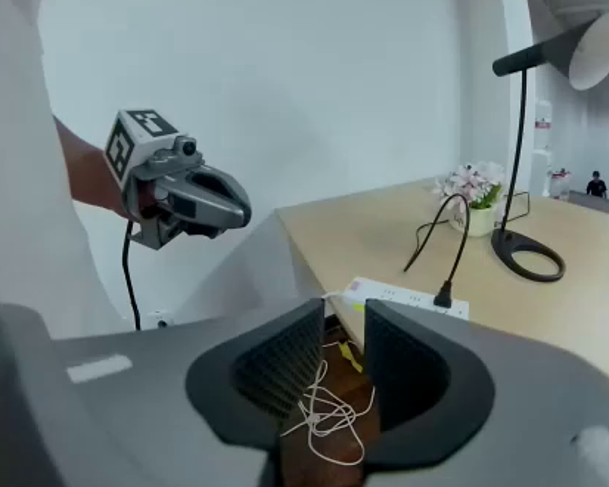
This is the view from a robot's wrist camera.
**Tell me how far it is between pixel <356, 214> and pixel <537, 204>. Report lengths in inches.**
The distance is about 28.9 in.

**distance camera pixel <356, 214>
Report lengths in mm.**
Roughly 748 mm.

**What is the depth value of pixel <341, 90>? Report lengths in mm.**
It's about 744 mm away.

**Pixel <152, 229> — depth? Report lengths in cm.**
Close to 26.8 cm.

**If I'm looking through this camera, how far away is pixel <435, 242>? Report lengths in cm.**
Roughly 51.0 cm from the viewpoint.

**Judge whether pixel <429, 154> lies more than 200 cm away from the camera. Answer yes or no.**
no

